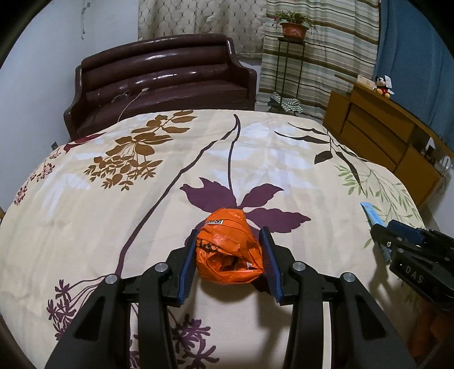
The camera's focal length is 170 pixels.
| the floral bedspread near x=120, y=196 range from camera | 172 millimetres |
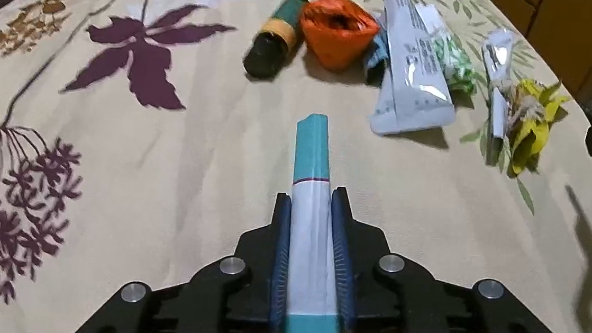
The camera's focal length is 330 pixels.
| the orange wrapper near x=339, y=30 range from camera | 181 millimetres |
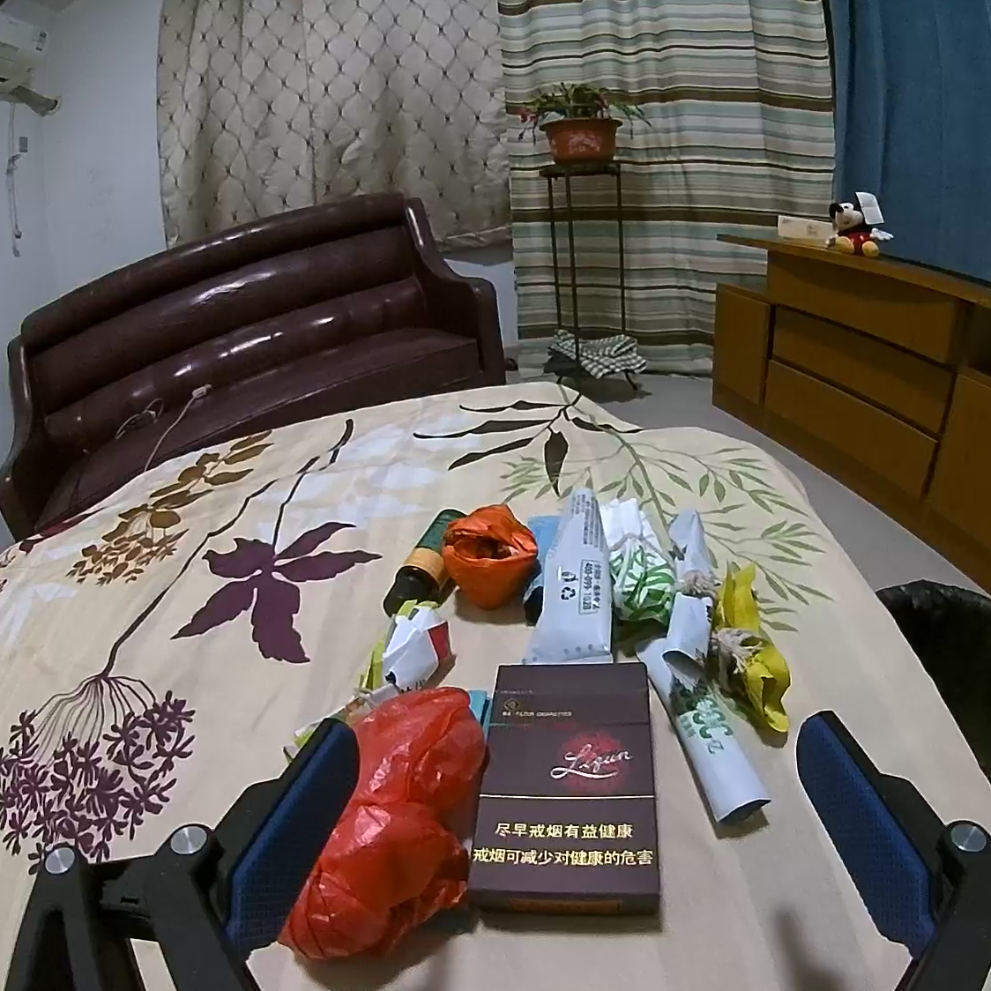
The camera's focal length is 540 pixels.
| the potted plant near x=575, y=115 range from camera | 1401 millimetres |
